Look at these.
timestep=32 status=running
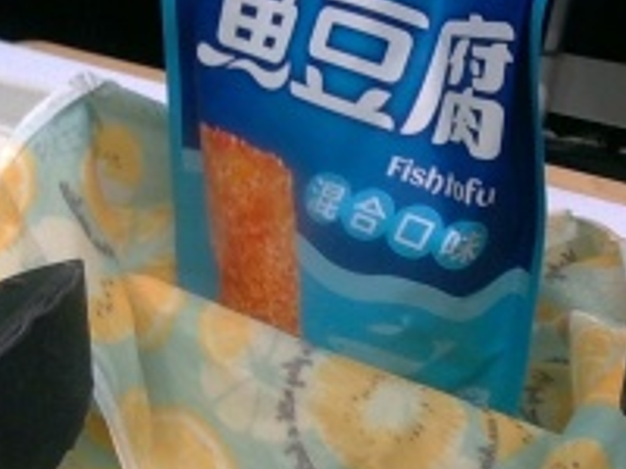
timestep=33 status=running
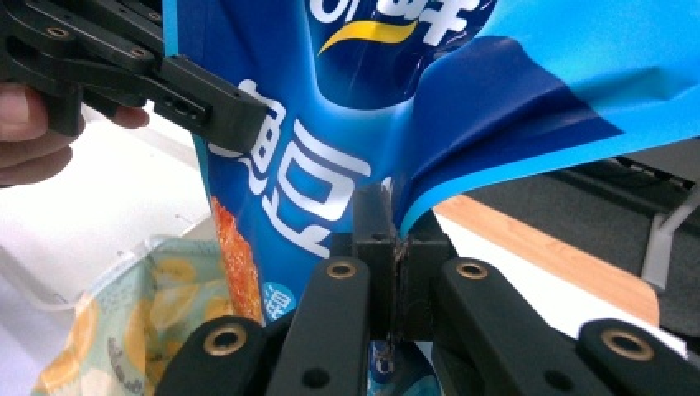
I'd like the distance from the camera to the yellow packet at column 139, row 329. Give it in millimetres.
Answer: 180 mm.
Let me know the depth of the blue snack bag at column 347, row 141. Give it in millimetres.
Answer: 113 mm.
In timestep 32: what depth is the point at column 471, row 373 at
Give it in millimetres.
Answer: 228 mm.
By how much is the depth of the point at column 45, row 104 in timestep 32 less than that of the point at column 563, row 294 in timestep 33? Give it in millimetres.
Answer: 114 mm.
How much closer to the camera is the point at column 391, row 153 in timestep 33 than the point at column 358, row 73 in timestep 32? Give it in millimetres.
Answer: 100 mm.
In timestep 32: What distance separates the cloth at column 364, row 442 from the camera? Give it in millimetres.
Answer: 195 mm.
